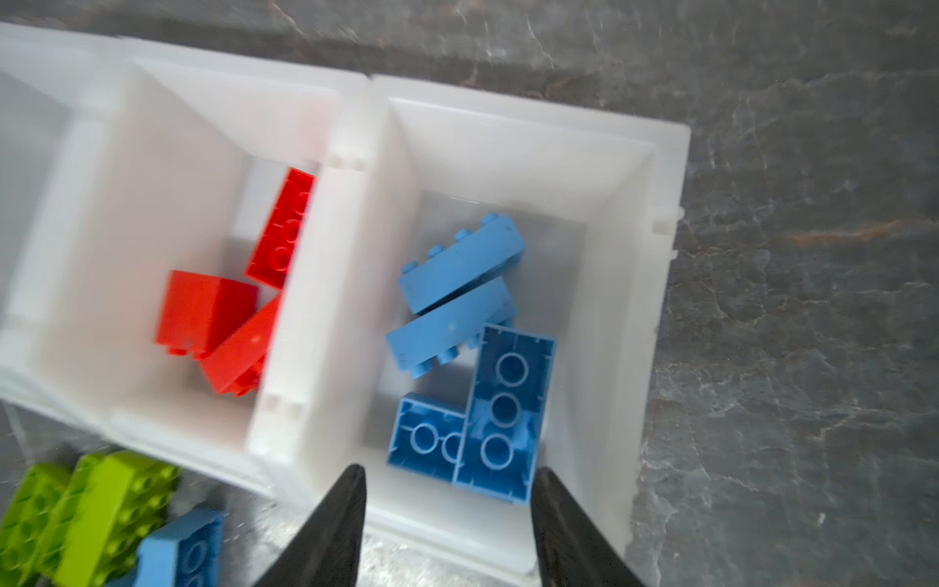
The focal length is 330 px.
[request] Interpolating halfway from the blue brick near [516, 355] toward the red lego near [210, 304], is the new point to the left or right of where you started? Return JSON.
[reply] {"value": "left"}
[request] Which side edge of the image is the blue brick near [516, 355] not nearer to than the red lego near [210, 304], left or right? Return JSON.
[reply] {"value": "left"}
